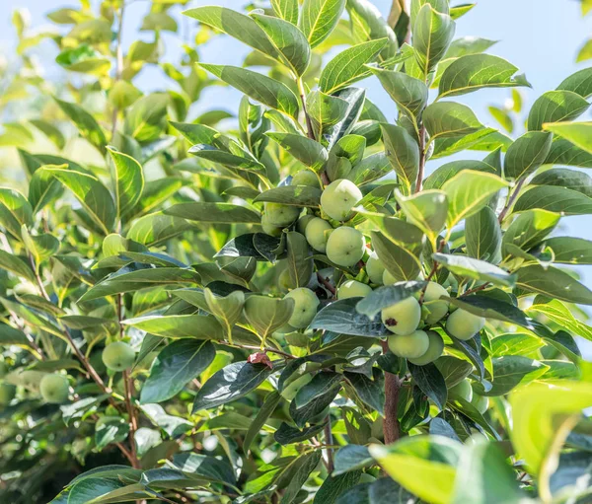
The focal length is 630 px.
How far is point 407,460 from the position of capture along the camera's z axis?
317mm

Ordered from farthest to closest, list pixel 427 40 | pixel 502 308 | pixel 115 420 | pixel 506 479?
pixel 115 420 → pixel 427 40 → pixel 502 308 → pixel 506 479

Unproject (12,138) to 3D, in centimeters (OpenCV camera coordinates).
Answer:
(-75, -30, 167)

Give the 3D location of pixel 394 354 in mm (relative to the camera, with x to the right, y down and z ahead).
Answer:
(111, 116, 712)

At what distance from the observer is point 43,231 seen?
4.64 ft

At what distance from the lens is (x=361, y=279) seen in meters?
0.77

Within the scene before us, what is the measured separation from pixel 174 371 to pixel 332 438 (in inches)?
15.2

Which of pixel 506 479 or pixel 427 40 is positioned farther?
pixel 427 40

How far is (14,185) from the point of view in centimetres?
195

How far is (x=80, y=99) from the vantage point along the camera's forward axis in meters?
1.85

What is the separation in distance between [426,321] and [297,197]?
22cm

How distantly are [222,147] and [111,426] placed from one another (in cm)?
54

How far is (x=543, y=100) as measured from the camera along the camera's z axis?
0.77 meters

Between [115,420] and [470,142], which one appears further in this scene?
[115,420]

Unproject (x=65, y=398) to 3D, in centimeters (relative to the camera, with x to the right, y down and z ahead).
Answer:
(-43, 27, 118)

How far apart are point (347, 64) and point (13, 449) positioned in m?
1.31

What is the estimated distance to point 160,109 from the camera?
1433 millimetres

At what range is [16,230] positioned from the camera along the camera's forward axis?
1063mm

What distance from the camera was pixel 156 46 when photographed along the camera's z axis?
1746 mm

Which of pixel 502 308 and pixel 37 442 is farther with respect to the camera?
pixel 37 442

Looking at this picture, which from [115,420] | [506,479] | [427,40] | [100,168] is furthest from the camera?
[100,168]

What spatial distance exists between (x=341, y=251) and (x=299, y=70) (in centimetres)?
27

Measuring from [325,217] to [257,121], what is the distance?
0.24m
